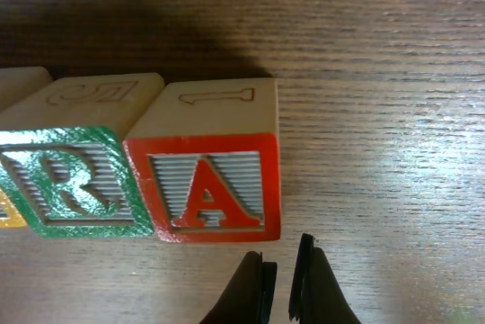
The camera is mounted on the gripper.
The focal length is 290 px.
To grasp the cube at (202, 151), what opening width is needed? (in inches) Round it. Leave out the unit.
1
